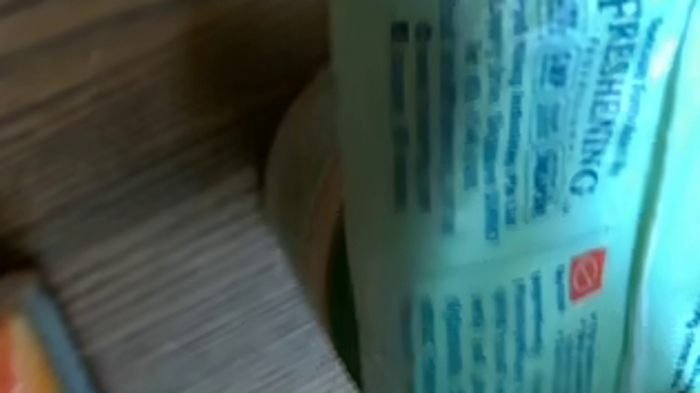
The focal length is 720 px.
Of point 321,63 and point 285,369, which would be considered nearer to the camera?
point 321,63

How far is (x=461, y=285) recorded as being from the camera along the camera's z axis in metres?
0.069

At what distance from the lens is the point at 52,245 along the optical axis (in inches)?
6.44

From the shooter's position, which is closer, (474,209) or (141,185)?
(474,209)

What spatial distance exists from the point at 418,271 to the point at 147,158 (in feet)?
0.356

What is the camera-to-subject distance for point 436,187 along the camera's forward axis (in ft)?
0.218

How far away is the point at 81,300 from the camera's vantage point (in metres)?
0.169

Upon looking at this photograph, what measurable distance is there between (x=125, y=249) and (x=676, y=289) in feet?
0.416

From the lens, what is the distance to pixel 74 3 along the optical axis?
0.149 metres

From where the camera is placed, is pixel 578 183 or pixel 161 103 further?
pixel 161 103

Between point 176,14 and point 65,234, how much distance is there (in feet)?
0.179

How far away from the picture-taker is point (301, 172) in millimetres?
143

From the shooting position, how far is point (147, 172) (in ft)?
0.539

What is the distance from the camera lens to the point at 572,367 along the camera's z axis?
0.242 ft

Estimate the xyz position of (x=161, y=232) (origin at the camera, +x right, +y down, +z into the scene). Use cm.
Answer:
(-4.3, 0.8, 16.9)

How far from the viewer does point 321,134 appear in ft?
0.461

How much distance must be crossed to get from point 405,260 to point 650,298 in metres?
0.027

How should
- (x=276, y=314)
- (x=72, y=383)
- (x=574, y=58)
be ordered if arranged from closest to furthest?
(x=574, y=58)
(x=72, y=383)
(x=276, y=314)

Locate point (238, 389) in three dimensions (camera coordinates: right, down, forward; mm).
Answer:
(-28, 50, 188)

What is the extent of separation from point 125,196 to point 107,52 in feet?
0.105

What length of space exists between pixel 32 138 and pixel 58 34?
0.075 feet

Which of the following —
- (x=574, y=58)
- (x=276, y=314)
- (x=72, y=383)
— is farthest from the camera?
(x=276, y=314)

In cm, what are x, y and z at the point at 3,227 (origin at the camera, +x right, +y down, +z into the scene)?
(-7.5, 0.7, 16.0)
